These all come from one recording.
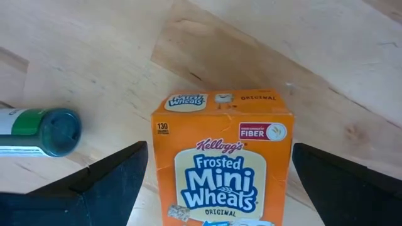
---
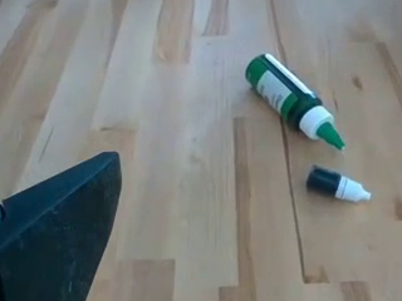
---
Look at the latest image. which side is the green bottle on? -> right
